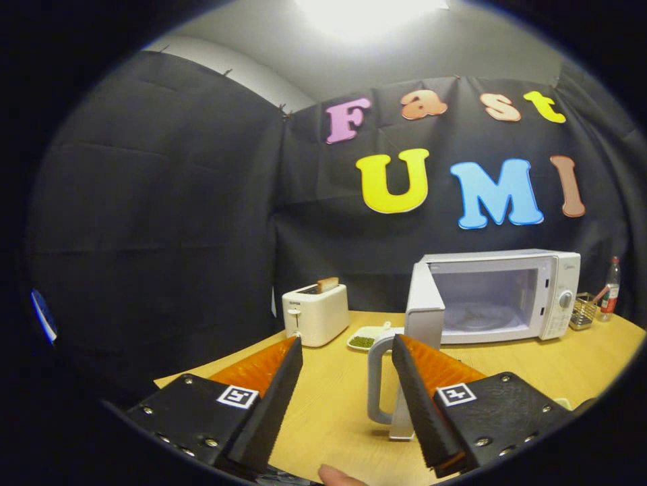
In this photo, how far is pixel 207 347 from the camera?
0.70 metres

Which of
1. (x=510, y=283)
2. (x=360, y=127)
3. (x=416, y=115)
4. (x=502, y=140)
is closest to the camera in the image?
(x=510, y=283)

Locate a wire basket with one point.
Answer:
(583, 312)

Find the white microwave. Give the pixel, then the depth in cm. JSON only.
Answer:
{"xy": [498, 293], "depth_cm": 49.8}

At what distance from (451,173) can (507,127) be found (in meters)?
0.41

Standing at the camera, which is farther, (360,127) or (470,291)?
(360,127)

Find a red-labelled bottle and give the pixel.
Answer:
(612, 291)

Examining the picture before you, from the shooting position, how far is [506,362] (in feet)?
0.87

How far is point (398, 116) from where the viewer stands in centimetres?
83.9

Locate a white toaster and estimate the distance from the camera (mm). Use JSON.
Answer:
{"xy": [316, 314], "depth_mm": 526}

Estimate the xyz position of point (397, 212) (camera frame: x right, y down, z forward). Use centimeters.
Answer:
(29.1, -13.9, 83.0)

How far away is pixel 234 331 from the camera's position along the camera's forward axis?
817 mm

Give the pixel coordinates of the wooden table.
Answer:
(531,368)

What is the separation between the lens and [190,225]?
71.4 cm

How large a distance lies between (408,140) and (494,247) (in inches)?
24.51

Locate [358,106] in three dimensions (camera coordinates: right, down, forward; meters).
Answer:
(0.155, -0.832, 0.945)

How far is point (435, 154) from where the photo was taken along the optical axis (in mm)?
753

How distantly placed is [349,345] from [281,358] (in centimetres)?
46.6

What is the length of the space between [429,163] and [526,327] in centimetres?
75.8

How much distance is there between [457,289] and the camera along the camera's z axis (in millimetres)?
565

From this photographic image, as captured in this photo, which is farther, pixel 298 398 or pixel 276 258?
pixel 276 258

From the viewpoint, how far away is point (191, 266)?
27.97 inches
